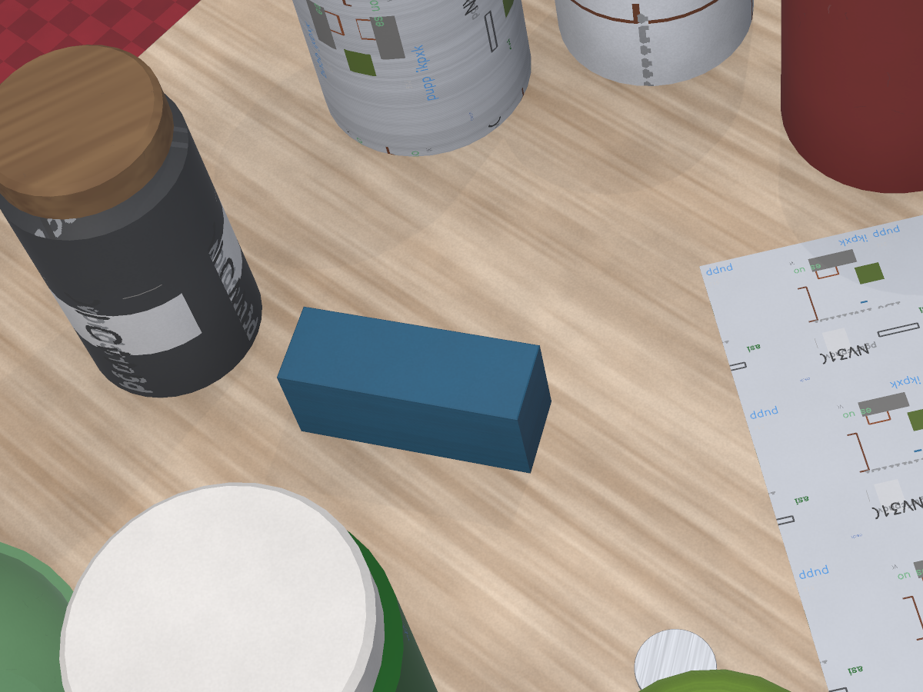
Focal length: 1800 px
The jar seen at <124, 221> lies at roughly 0.516 metres from the camera.
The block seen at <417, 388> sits 0.546 metres from the camera.
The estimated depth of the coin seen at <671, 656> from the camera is 0.524 metres.
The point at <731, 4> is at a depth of 0.613 metres.
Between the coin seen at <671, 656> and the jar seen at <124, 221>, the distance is 0.203 metres.
